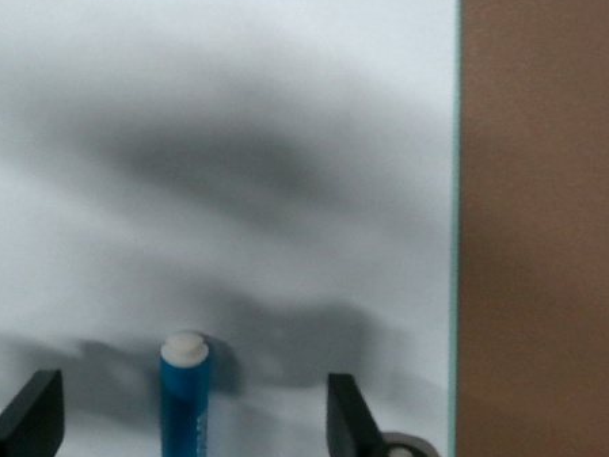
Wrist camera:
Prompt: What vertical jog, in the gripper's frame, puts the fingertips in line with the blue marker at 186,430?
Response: down by 0.5 in

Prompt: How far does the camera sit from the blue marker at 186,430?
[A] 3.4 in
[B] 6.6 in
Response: B

